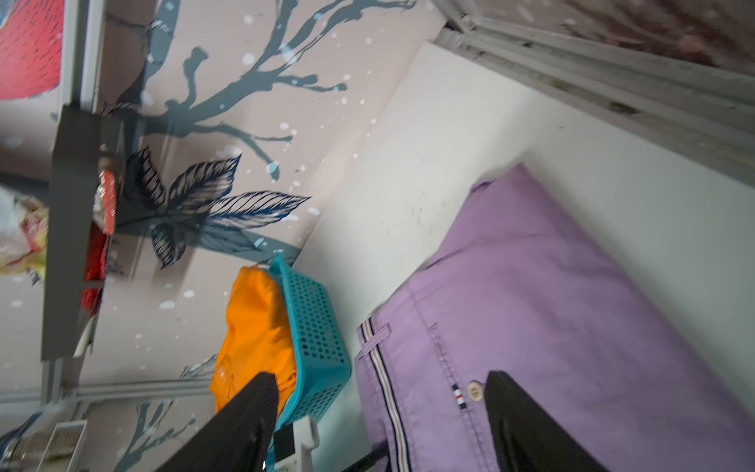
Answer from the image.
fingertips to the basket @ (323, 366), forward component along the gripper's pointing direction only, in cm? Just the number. 19.0
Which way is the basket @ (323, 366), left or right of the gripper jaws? left
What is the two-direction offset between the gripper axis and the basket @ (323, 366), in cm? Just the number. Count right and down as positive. [-7.8, 23.1]
